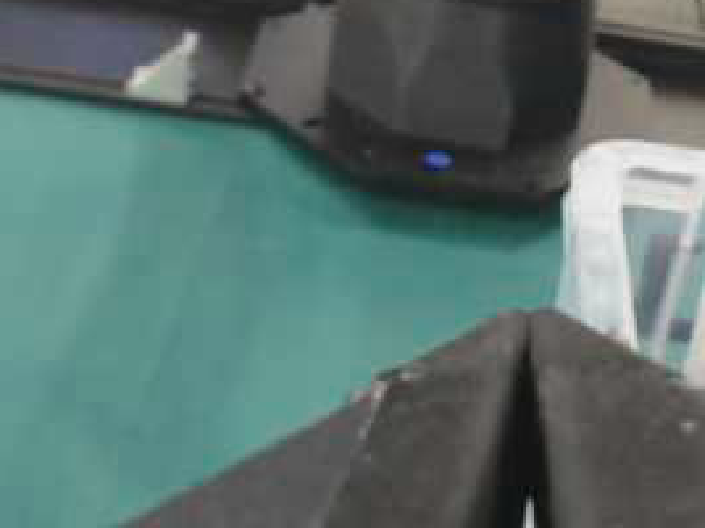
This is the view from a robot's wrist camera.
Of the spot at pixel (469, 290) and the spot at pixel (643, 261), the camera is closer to the spot at pixel (643, 261).
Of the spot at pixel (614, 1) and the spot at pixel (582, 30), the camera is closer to the spot at pixel (582, 30).
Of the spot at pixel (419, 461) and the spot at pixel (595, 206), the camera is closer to the spot at pixel (419, 461).
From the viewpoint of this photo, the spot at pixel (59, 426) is 599 millimeters away.
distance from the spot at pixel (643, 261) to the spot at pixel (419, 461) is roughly 427 millimeters
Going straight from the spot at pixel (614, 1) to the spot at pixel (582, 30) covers 345 millimeters.
